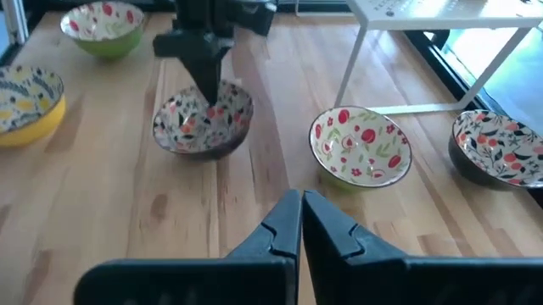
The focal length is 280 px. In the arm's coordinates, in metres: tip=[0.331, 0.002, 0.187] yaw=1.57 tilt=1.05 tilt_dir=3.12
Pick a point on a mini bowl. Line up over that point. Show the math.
Mini bowl: at (495, 145)
Where the gripper would land: (279, 303)
Error right in the image ≈ 0.300 m
Error up in the image ≈ 0.197 m
Image right, in the arm's axes = (cos(yaw), sin(yaw)) = (cos(1.57), sin(1.57)) = (0.001, 1.000)
Image up, in the arm's axes = (-sin(yaw), cos(yaw)) = (-1.000, 0.001)
Move = error right * image right + error up * image up = 0.300 * (0.001, 1.000) + 0.197 * (-1.000, 0.001) = (-0.197, 0.300) m
New position = tip + move = (0.331, 0.002) + (-0.197, 0.300) = (0.134, 0.302) m
Distance to move = sqrt((-0.197)^2 + 0.300^2) = 0.359 m
Already lined up (within 0.02 m)? 0.359 >= 0.02, so no
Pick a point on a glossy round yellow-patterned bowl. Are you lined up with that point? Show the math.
Glossy round yellow-patterned bowl: at (32, 102)
Where the gripper would land: (279, 303)
Error right in the image ≈ -0.336 m
Error up in the image ≈ 0.227 m
Image right, in the arm's axes = (cos(yaw), sin(yaw)) = (cos(1.57), sin(1.57)) = (0.001, 1.000)
Image up, in the arm's axes = (-sin(yaw), cos(yaw)) = (-1.000, 0.001)
Move = error right * image right + error up * image up = -0.336 * (0.001, 1.000) + 0.227 * (-1.000, 0.001) = (-0.227, -0.336) m
New position = tip + move = (0.331, 0.002) + (-0.227, -0.336) = (0.104, -0.334) m
Distance to move = sqrt((-0.227)^2 + (-0.336)^2) = 0.405 m
Lined up (within 0.02 m)? 0.405 >= 0.02, so no
